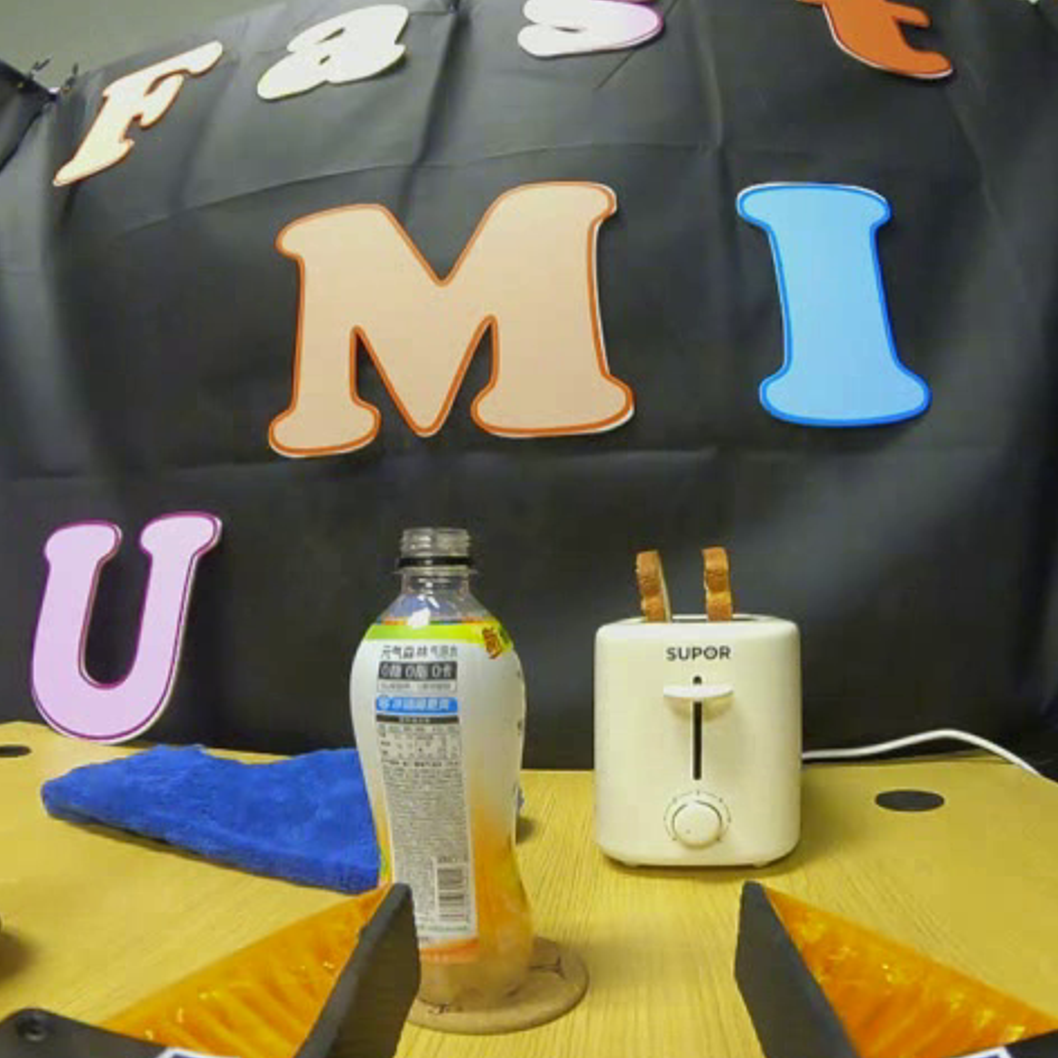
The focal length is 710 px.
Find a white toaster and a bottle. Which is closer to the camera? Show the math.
White toaster: at (695, 680), depth: about 39.9 cm
Bottle: at (438, 669), depth: about 22.9 cm
Comparison: 22.9 < 39.9
Answer: bottle
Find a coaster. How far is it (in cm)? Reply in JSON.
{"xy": [557, 982], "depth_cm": 27.2}
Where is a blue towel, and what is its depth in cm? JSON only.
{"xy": [258, 814], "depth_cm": 41.6}
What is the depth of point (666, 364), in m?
0.658
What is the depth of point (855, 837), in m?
0.452
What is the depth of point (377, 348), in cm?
68.7
